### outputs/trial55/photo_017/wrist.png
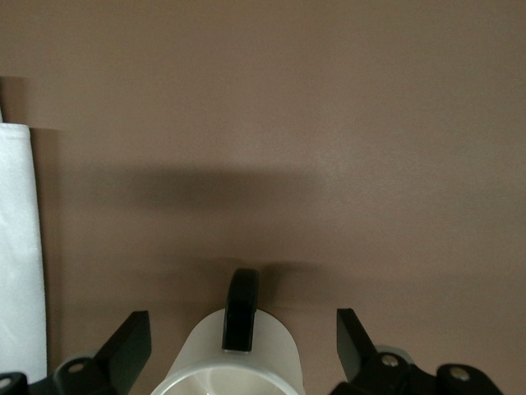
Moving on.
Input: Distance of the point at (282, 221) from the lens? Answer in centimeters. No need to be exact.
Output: It's about 24 centimetres away.
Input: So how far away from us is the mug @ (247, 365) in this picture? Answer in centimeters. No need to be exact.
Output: Roughly 16 centimetres.
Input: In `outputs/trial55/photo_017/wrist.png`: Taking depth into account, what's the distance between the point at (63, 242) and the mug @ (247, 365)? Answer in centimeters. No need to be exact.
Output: Just about 17 centimetres.
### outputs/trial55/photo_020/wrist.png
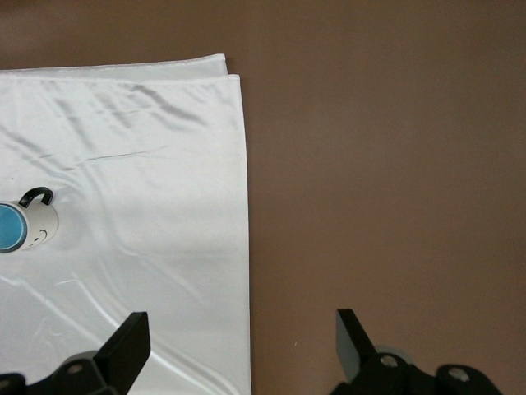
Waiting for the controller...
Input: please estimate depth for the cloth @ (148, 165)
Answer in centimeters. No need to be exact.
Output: About 61 centimetres.
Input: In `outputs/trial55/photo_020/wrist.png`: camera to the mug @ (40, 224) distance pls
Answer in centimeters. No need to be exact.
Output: Approximately 58 centimetres.
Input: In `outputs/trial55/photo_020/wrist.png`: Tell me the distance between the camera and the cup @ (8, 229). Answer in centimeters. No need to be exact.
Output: Depth: 53 centimetres.
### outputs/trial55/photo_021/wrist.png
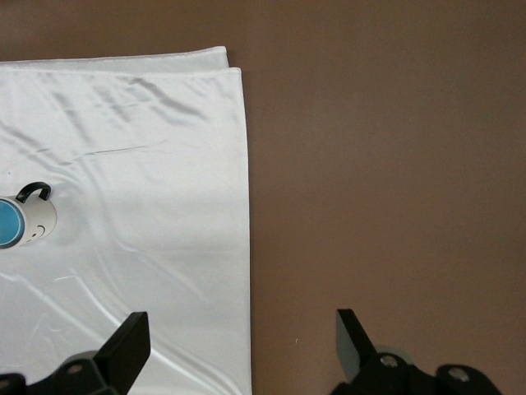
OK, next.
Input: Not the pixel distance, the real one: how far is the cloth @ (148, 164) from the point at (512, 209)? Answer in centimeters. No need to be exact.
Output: Just about 70 centimetres.
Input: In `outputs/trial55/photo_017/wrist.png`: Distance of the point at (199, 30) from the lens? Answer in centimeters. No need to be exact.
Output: Close to 23 centimetres.
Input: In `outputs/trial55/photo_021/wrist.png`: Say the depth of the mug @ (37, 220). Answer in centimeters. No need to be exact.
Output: Maybe 57 centimetres.
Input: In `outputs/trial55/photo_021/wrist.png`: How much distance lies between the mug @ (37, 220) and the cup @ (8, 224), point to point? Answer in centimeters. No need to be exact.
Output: I'd say 5 centimetres.
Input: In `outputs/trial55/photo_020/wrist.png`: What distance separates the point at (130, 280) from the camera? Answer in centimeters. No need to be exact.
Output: 63 centimetres from the camera.
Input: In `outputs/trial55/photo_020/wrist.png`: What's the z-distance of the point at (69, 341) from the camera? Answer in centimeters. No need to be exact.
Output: The point at (69, 341) sits about 65 centimetres away.
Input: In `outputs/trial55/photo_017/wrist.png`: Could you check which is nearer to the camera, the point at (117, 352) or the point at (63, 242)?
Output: The point at (117, 352) is closer to the camera.
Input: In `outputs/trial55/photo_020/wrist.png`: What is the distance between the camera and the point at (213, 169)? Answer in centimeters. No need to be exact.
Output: The depth is 61 centimetres.
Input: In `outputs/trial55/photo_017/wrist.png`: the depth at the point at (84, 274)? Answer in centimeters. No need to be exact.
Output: 24 centimetres from the camera.
